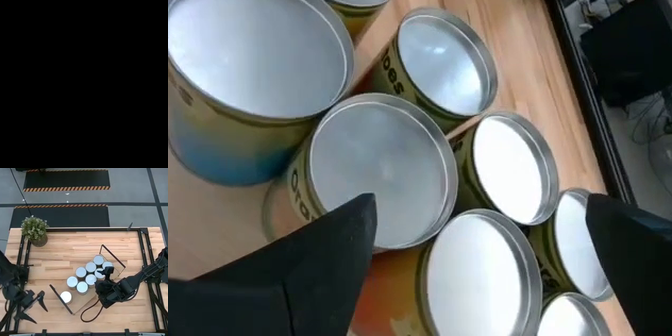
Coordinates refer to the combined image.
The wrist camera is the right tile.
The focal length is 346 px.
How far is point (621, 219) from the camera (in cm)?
8.8
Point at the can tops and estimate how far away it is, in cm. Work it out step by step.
Location: (383, 171)
Edge pixels: (321, 122), (449, 214)
Apparent size = √((449 − 321)² + (214 − 122)²) = 158 px
Actual size ≈ 6.8 cm
Depth = focal length × actual size / apparent size = 346 × 6.8 / 158 = 14.9 cm
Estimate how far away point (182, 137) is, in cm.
15.8
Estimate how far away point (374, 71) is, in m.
0.20
